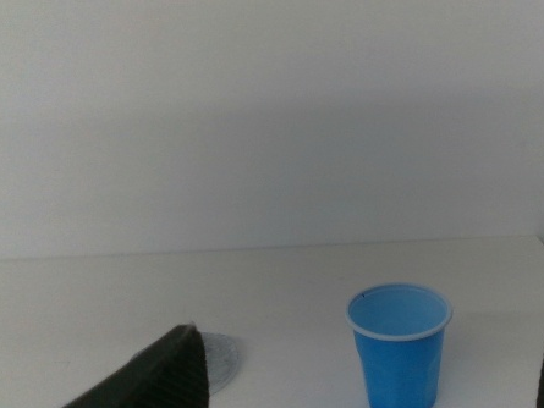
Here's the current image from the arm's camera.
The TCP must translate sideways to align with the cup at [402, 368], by 3.0 cm right.
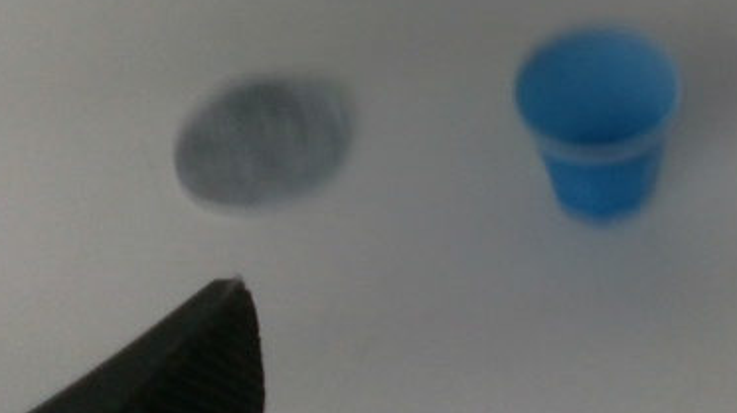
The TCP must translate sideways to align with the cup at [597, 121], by 4.5 cm right.
